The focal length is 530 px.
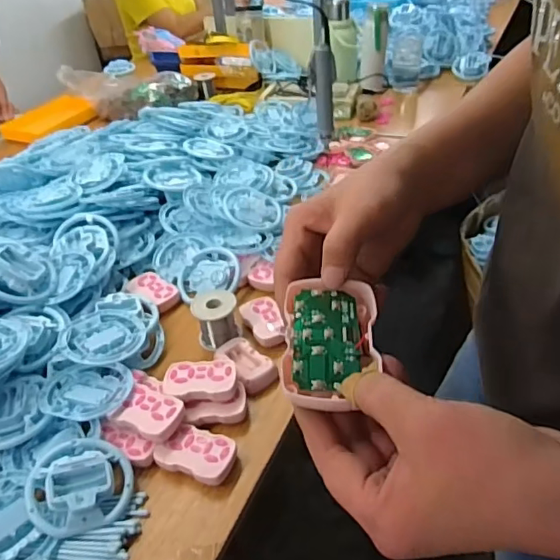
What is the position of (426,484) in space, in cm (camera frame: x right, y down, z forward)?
(6.3, 8.7, 22.1)

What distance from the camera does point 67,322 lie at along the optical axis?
72.5 cm

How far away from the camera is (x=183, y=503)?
1.850 feet

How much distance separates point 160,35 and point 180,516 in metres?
1.785

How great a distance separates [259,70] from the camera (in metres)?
1.532

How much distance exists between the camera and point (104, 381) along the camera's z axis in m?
0.659

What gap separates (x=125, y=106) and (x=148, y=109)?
181mm

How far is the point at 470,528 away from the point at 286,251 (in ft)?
0.660

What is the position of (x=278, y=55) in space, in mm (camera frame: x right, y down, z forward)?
(-2, -658, 1596)

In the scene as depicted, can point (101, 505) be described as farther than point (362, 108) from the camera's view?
No

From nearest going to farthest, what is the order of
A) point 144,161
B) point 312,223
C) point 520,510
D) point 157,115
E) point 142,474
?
point 520,510 → point 312,223 → point 142,474 → point 144,161 → point 157,115

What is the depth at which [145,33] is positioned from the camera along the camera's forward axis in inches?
76.09

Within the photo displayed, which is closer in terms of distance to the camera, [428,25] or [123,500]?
[123,500]

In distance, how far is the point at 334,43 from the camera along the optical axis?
59.97 inches

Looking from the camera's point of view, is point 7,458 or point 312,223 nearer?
point 312,223

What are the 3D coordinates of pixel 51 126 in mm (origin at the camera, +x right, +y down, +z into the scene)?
(-592, -396, 1418)

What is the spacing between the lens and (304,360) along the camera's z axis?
0.961 ft

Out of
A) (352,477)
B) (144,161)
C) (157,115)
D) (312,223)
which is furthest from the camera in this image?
(157,115)

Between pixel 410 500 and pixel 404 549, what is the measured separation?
2.2 centimetres

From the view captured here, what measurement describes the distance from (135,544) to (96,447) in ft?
0.379

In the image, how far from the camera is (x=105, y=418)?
2.050ft

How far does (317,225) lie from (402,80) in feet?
4.128

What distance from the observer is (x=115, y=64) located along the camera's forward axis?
1843 mm
